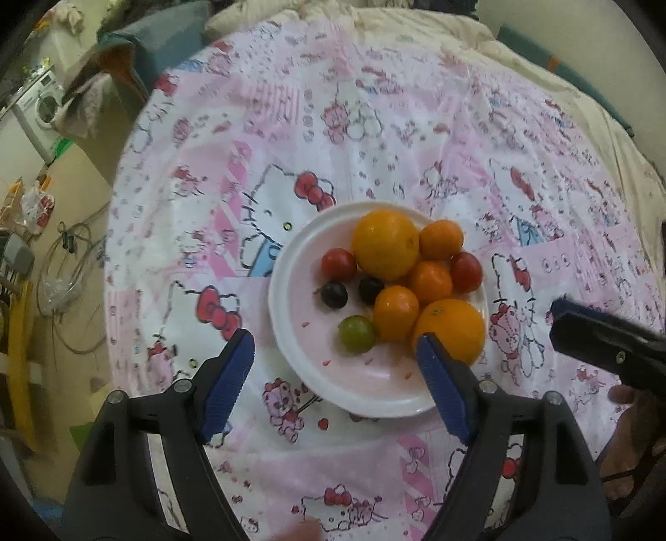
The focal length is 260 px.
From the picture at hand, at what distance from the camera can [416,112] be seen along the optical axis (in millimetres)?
344

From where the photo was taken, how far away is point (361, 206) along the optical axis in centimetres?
24.5

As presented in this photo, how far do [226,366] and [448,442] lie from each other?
0.210 metres

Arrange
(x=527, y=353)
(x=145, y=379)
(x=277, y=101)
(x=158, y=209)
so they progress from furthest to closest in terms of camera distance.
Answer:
(x=277, y=101)
(x=158, y=209)
(x=527, y=353)
(x=145, y=379)

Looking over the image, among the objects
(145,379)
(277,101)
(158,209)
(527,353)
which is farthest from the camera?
(277,101)

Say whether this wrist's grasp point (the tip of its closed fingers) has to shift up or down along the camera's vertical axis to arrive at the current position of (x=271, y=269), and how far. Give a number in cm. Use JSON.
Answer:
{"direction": "up", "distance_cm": 3.2}

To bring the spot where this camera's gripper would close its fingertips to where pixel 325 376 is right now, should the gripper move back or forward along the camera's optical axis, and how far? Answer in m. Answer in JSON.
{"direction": "forward", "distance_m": 0.050}

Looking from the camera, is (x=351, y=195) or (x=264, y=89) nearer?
(x=351, y=195)

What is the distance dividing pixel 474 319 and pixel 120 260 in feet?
1.220

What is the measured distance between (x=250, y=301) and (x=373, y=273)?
10.6 cm

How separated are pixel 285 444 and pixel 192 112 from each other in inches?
16.05

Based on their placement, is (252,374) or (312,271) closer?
(252,374)

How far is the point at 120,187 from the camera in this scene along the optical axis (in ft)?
0.754

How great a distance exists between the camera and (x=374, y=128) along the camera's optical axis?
28.9cm

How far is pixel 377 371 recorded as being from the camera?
201mm

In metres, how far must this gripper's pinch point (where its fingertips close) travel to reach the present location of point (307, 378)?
0.063

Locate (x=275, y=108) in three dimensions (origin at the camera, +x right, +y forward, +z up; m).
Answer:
(-0.083, 0.305, 0.223)

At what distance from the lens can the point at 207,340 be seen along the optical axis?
179mm

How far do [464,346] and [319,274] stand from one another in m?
0.139

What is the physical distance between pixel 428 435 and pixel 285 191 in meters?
0.275

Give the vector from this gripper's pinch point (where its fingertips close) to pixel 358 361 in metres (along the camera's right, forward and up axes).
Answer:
(0.020, 0.073, -0.044)

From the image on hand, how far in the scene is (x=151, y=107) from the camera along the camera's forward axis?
23.1 centimetres

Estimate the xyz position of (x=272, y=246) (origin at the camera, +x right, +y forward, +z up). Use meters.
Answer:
(-0.056, 0.228, 0.018)

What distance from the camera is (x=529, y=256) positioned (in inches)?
9.91

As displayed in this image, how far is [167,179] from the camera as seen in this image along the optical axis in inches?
9.48

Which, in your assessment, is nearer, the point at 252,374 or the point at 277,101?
the point at 252,374

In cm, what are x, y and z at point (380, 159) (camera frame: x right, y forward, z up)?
(5.4, 27.8, 12.6)
